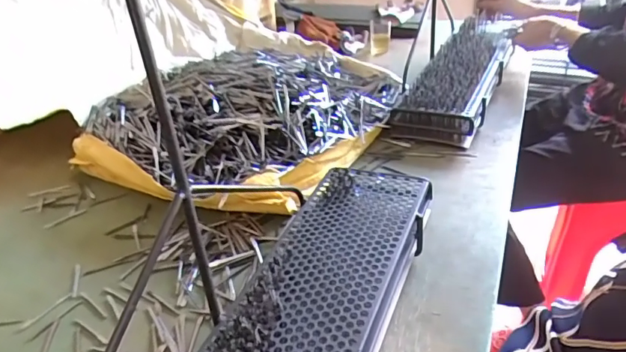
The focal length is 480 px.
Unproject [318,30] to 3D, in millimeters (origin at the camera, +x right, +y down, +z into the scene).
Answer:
(18, -462, 1532)

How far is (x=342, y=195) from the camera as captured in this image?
0.65 m

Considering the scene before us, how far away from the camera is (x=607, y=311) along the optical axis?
283 mm

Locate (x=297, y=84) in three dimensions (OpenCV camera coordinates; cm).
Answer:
(-2.9, -17.3, 91.1)

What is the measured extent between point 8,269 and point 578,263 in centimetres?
112.8

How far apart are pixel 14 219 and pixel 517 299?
1060mm

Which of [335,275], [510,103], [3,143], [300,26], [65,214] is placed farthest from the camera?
[300,26]

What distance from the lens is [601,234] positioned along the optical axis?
1.01 m

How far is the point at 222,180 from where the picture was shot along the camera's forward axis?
0.70 metres

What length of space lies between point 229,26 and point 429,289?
1.07 meters

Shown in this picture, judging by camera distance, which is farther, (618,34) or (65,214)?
(618,34)

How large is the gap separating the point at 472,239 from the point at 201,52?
0.97 metres

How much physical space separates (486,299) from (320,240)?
0.20 m

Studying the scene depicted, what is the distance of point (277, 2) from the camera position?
1546 millimetres

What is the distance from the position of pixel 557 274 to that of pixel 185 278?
93.4 cm

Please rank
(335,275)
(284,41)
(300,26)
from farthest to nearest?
(300,26) → (284,41) → (335,275)

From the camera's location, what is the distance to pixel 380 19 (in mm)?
1602

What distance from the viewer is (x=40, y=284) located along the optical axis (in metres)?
0.65

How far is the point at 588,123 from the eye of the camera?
3.218 feet

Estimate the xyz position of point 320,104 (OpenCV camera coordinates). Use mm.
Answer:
(14, -126, 855)

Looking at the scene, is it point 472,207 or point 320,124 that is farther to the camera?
point 320,124

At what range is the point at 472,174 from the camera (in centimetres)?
80.5

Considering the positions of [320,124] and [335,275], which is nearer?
[335,275]
